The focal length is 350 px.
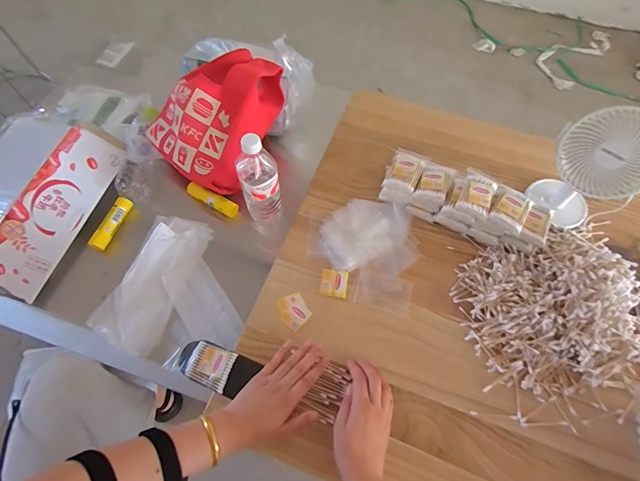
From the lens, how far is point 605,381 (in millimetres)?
543

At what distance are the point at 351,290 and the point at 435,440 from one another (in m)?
0.255

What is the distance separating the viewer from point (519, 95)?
1562mm

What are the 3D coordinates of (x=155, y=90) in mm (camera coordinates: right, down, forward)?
(-488, -445, 1031)

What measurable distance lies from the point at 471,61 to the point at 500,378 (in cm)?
162.2

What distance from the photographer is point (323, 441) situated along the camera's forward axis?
0.527 meters

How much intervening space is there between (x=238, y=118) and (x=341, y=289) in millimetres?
380

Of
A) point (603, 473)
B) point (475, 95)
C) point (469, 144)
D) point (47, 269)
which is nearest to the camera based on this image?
point (603, 473)

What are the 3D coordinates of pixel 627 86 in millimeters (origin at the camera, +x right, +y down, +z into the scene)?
(1434, -719, 1625)

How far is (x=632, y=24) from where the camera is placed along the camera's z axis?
1.715 m

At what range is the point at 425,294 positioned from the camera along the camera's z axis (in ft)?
1.965

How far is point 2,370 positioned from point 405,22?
7.219ft

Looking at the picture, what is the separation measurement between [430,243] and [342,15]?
161.5 cm

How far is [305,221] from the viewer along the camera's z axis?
67.2cm

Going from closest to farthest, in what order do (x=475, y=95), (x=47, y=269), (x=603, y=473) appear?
(x=603, y=473) < (x=47, y=269) < (x=475, y=95)

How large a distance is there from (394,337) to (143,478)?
380mm

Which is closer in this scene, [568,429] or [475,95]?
[568,429]

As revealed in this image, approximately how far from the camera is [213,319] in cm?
63.2

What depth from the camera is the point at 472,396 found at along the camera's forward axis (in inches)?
20.86

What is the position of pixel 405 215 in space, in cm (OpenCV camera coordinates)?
(16.5, -4.8, 66.9)

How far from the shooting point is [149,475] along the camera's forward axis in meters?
0.365

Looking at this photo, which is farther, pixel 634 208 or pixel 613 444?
pixel 634 208

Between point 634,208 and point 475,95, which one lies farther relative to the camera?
point 475,95
